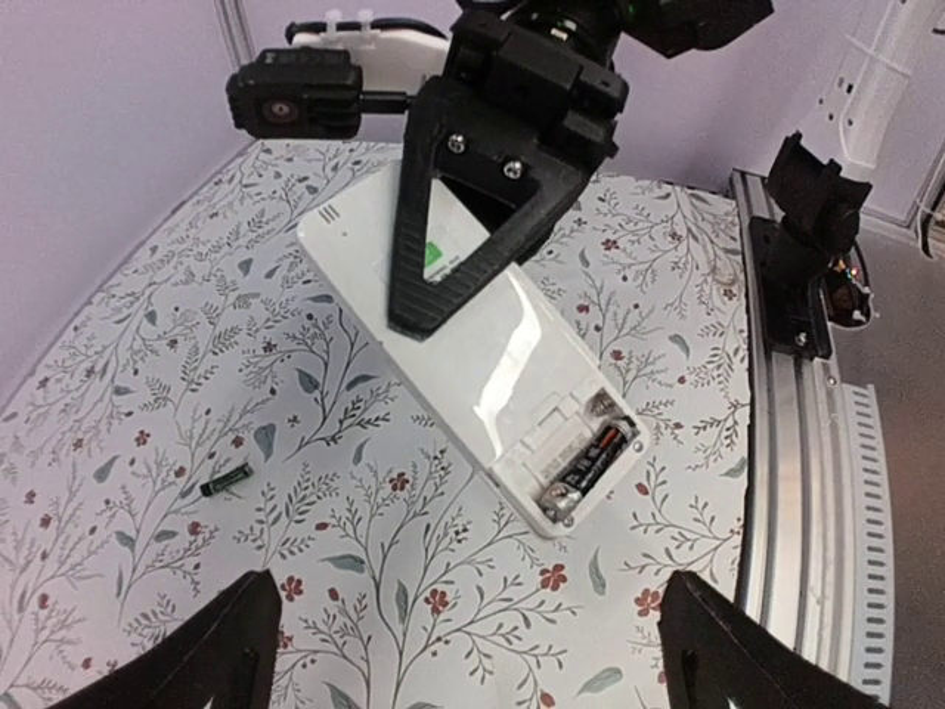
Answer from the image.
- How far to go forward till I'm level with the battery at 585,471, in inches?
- Approximately 2.5 in.
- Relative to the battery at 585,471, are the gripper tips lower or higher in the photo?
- The gripper tips are lower in the photo.
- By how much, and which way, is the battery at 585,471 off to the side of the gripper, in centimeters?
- Something like 3.7 cm right.
